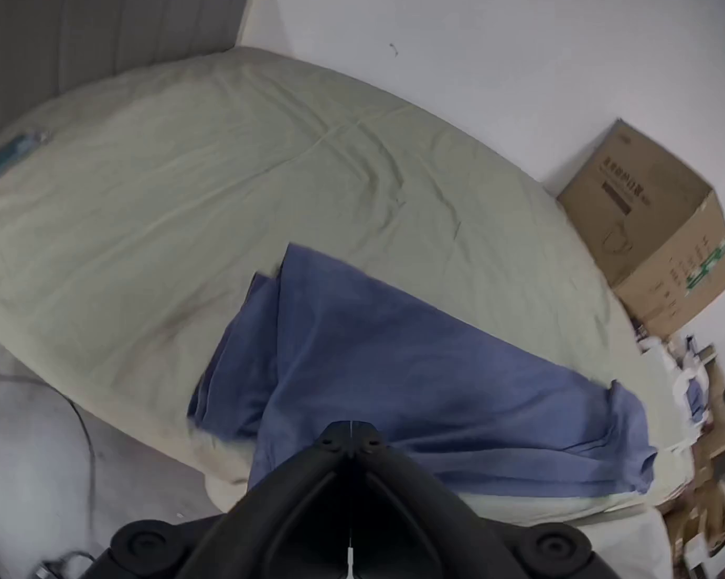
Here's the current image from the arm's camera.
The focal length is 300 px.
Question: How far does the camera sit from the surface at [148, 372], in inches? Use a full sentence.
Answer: The surface at [148, 372] sits 6.1 in from the camera.

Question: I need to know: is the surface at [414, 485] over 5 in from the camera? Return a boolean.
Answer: False

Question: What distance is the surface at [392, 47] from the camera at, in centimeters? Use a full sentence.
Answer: From the lens, the surface at [392, 47] is about 86.4 cm away.

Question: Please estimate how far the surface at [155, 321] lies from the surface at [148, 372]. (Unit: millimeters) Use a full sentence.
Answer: The vector from the surface at [155, 321] to the surface at [148, 372] has a length of 39 mm.

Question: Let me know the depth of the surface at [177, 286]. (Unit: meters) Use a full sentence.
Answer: Along the camera's viewing axis, the surface at [177, 286] is 0.201 m out.

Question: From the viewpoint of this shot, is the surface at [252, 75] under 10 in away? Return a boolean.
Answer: False

